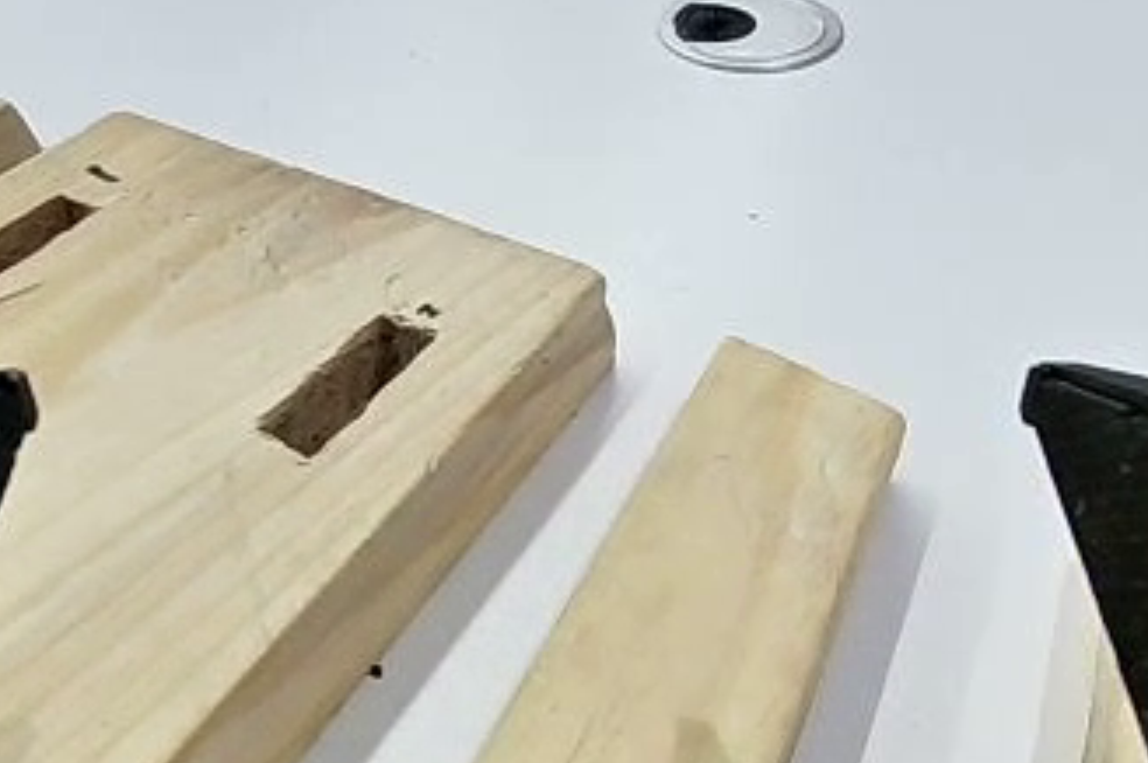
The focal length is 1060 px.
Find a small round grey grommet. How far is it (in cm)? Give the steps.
Location: (750, 26)
Edge pixels: (663, 29), (841, 29)
Apparent size = 841 - 663 = 178 px
Actual size ≈ 5.6 cm
Depth = focal length * actual size / apparent size = 1060 * 5.6 / 178 = 33.3 cm
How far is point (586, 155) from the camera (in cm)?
29.1
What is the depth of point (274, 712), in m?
0.15
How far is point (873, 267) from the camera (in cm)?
24.7
